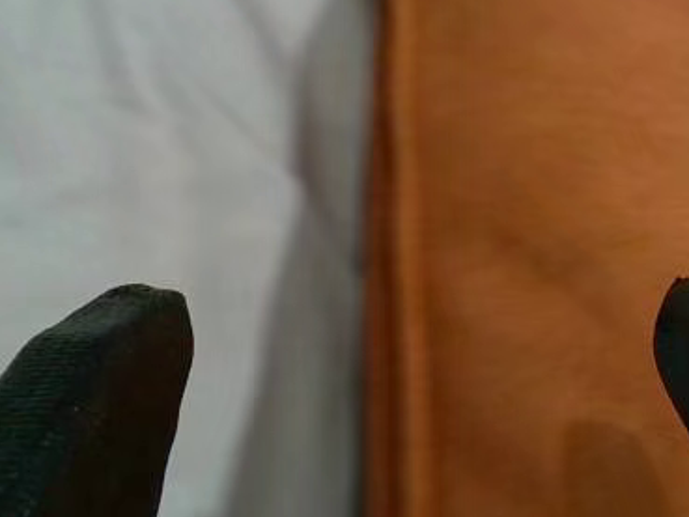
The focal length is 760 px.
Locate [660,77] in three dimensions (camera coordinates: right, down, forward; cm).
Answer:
(9.5, -5.5, 22.2)

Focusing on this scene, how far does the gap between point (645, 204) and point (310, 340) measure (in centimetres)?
9.8

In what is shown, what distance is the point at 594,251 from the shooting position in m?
0.175

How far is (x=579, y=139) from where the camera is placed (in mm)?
199

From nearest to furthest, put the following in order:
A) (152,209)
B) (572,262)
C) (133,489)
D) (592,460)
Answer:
(133,489) < (592,460) < (572,262) < (152,209)

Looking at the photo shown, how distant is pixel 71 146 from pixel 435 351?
109mm

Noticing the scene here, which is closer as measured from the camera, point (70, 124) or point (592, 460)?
point (592, 460)

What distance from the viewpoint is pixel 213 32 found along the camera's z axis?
0.246 metres

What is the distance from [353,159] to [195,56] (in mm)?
62

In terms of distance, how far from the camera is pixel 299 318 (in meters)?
0.220

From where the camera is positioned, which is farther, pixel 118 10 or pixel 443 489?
pixel 118 10

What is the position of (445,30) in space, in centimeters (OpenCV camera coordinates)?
(3.5, -7.8, 25.5)

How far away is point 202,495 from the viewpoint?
7.24 inches

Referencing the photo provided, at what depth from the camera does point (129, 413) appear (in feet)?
0.265

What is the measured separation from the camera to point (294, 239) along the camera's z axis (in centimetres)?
23.1

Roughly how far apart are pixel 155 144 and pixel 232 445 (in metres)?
0.087

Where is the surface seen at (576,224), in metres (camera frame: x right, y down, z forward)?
(0.056, -0.008, 0.181)

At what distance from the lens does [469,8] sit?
0.255 meters

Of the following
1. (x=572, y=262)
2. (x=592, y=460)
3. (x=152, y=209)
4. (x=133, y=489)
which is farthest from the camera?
(x=152, y=209)

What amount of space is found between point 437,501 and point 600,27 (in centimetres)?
15.8

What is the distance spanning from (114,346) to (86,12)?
173 mm

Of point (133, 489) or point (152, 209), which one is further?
point (152, 209)

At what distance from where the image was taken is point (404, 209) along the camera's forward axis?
0.712ft
